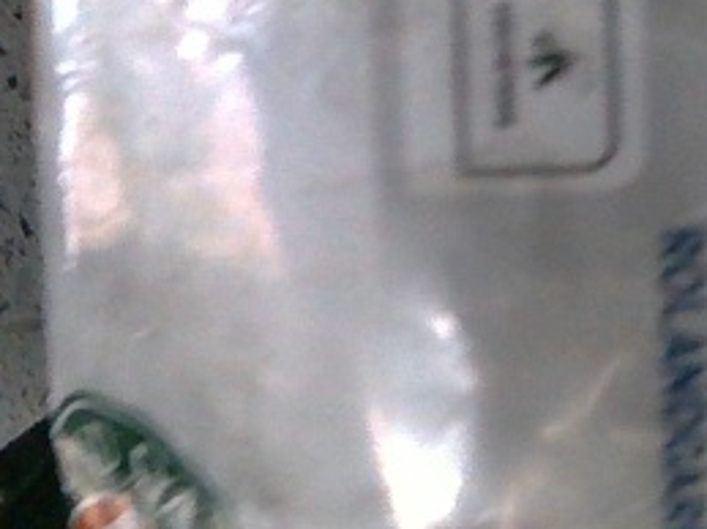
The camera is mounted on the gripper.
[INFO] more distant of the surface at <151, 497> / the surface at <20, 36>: the surface at <20, 36>
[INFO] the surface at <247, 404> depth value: 66 millimetres
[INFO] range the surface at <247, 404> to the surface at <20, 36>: 72 millimetres
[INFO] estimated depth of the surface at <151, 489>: 68 millimetres
